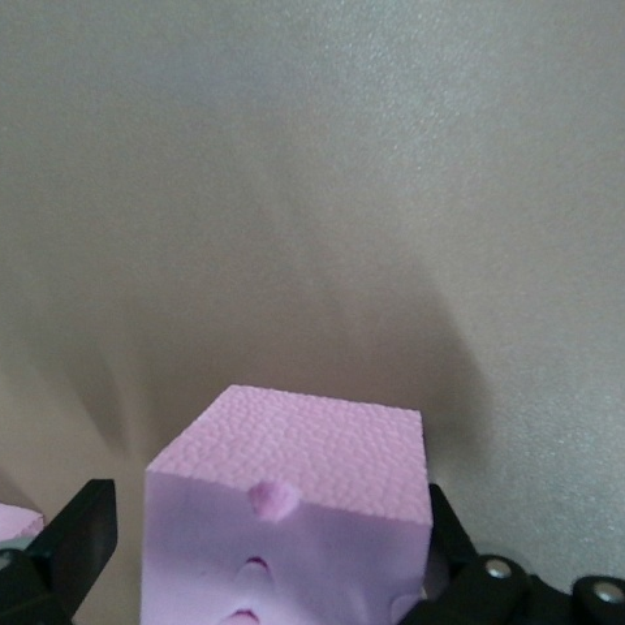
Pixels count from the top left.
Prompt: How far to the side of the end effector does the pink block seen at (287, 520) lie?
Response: 0.008 metres right

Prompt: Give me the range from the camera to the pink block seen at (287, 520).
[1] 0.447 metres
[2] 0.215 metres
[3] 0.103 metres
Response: 3

